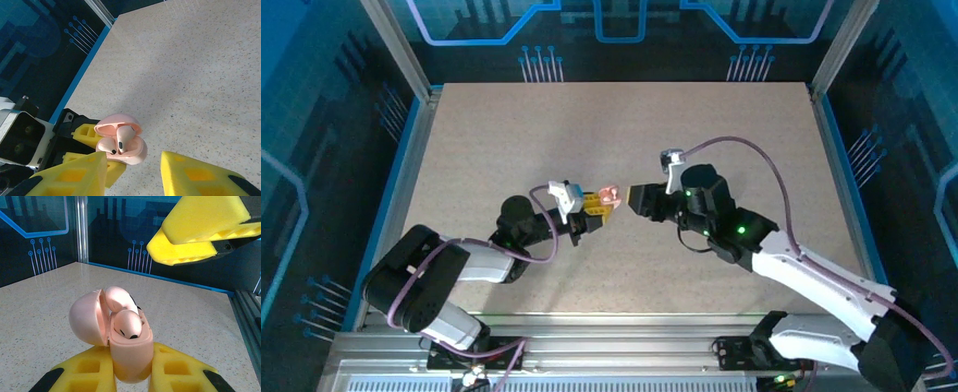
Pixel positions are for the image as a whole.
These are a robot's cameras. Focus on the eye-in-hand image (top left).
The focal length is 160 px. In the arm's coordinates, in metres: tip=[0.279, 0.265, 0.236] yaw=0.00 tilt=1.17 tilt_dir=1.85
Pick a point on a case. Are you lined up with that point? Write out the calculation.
Case: at (130, 153)
Where the gripper would land if it went straight down: (213, 193)
Offset right in the image ≈ -0.026 m
Offset up in the image ≈ 0.018 m
Image right, in the arm's axes = (cos(yaw), sin(yaw)) = (cos(0.00), sin(0.00)) = (1.000, 0.000)
Image up, in the arm's axes = (-sin(yaw), cos(yaw)) = (0.000, 1.000)
Move = offset right · image right + offset up · image up = -0.026 · (1.000, 0.000) + 0.018 · (0.000, 1.000) = (-0.026, 0.018) m
New position = tip + move = (0.279, 0.265) + (-0.026, 0.018) = (0.253, 0.283) m
Length of the move = √((-0.026)² + 0.018²) = 0.032 m
Lined up (within 0.02 m)? 0.032 ≥ 0.02, so no
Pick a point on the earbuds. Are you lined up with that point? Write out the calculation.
Earbuds: at (121, 142)
Where the gripper would land if it went straight down: (213, 193)
Offset right in the image ≈ -0.027 m
Offset up in the image ≈ 0.024 m
Image right, in the arm's axes = (cos(yaw), sin(yaw)) = (cos(0.00), sin(0.00)) = (1.000, 0.000)
Image up, in the arm's axes = (-sin(yaw), cos(yaw)) = (0.000, 1.000)
Move = offset right · image right + offset up · image up = -0.027 · (1.000, 0.000) + 0.024 · (0.000, 1.000) = (-0.027, 0.024) m
New position = tip + move = (0.279, 0.265) + (-0.027, 0.024) = (0.252, 0.289) m
Length of the move = √((-0.027)² + 0.024²) = 0.036 m
Lined up (within 0.02 m)? 0.036 ≥ 0.02, so no
